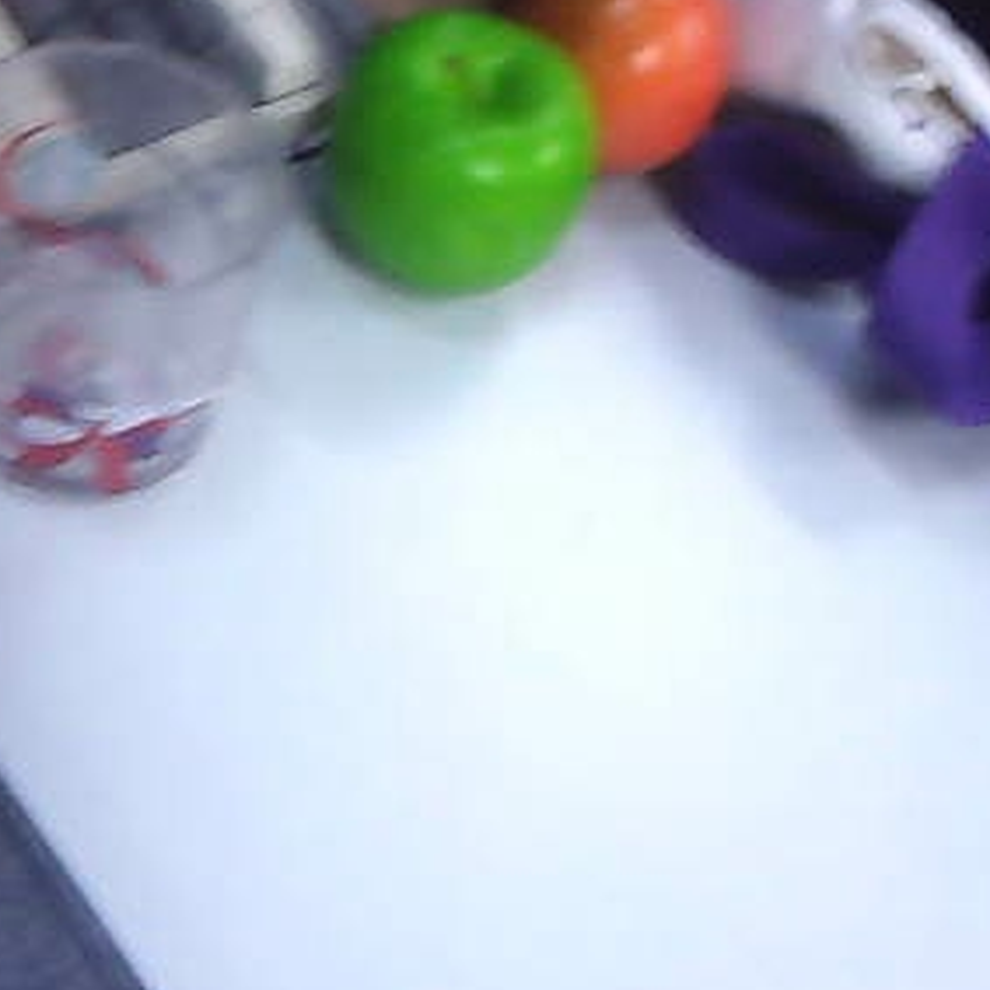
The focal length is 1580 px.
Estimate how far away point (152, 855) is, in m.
0.365
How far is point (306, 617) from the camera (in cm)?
41.2
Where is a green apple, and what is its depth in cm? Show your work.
Pixel: (467, 117)
Edge pixels: (396, 277), (521, 27)
Size in pixels = sqrt((521 - 396)^2 + (277 - 27)^2) = 280 px
Real size: about 8.0 cm
Distance = focal length * real size / size in pixels = 1580 * 8.0 / 280 = 45.1 cm
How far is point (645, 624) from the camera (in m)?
0.446
